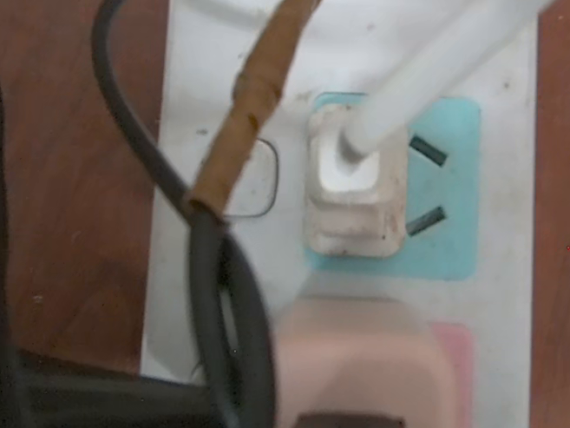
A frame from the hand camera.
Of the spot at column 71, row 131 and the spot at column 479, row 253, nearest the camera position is the spot at column 479, row 253.
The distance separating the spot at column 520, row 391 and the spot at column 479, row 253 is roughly 2.7 centimeters.
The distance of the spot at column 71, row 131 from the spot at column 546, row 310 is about 12.9 centimeters.
